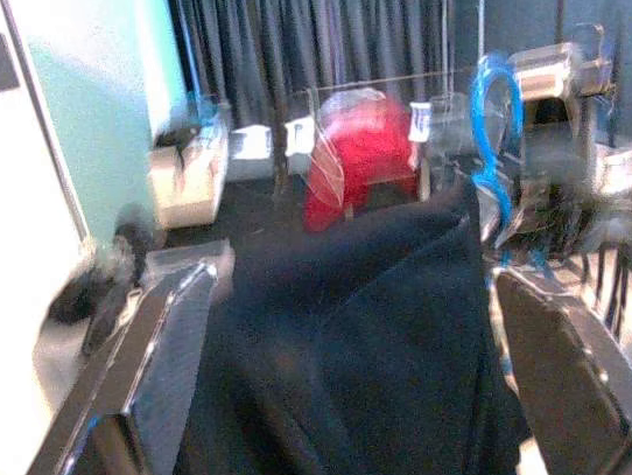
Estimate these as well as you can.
Estimate the real-world distance between the point at 603,437 and the point at 574,306. (Unit: inches)
=> 0.9in
Say the depth of the point at 533,298. (Unit: inches)
=> 3.7in
Could you work out the distance between the point at 599,460 and the point at 119,384, in inches?
=> 2.8in
distance the point at 120,346 and the point at 591,391
(Unit: inches)
=> 2.9in
